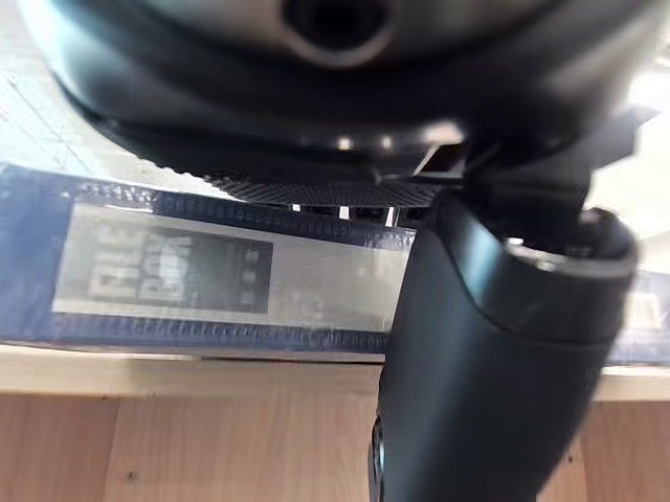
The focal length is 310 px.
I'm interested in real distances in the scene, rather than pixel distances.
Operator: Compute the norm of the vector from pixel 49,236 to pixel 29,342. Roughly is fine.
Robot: 0.03 m
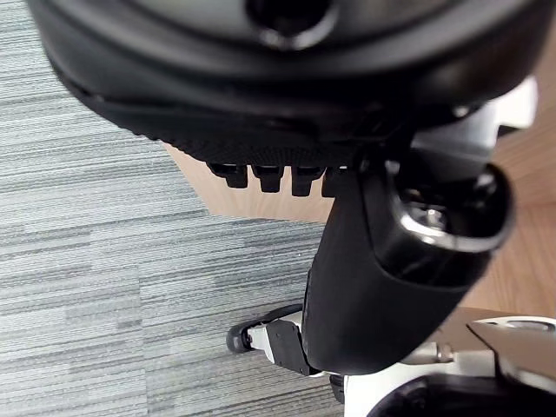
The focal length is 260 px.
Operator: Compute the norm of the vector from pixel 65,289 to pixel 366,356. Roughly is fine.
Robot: 0.67 m
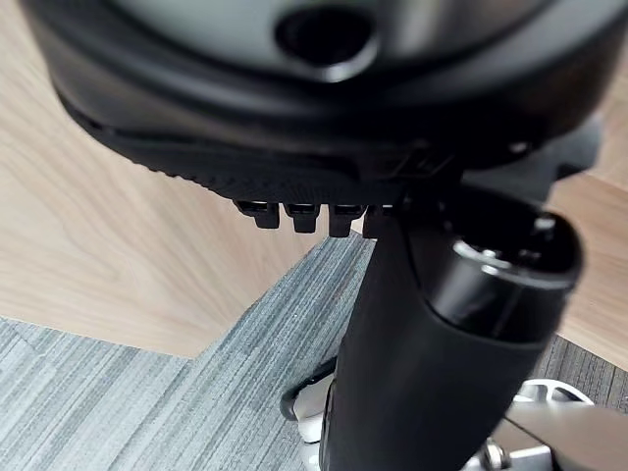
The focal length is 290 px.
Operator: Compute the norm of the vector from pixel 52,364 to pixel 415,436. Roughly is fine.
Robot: 0.83 m
